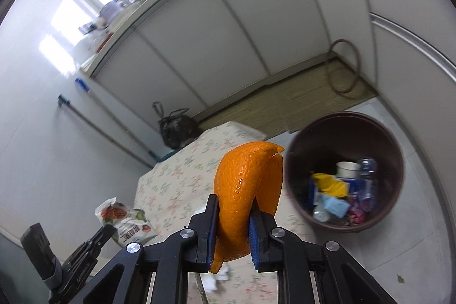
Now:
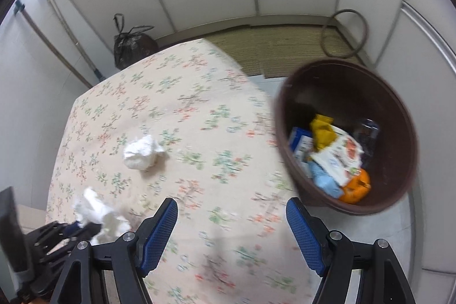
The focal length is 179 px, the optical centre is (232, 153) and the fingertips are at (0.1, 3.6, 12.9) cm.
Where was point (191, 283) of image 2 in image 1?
[242, 295]
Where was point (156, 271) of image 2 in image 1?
[218, 291]
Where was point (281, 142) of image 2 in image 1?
[288, 195]
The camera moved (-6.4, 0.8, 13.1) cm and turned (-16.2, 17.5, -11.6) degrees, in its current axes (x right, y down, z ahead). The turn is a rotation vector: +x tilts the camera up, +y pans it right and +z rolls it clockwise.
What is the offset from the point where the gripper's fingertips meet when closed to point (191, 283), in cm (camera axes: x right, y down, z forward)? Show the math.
Match in image 1: (242, 295)
Lens distortion: too large to triangulate
Depth ≈ 19.3 cm
Right of the camera ≈ -5.6 cm
Down from the camera ≈ 18.0 cm
From the fingertips = (right, down, depth) - fingertips = (-5.6, 18.0, 19.3) - (0.1, 3.6, 12.9) = (-5.7, 14.4, 6.4) cm
Would closing now pinch that exact spot? no
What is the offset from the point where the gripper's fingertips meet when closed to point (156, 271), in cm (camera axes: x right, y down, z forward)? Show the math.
Match in image 1: (218, 291)
Lens distortion: too large to triangulate
Depth ≈ 20.4 cm
Right of the camera ≈ -11.2 cm
Down from the camera ≈ 17.5 cm
From the fingertips = (right, down, depth) - fingertips = (-11.2, 17.5, 20.4) - (0.1, 3.6, 12.9) = (-11.3, 13.9, 7.5) cm
Would closing now pinch that exact spot? no
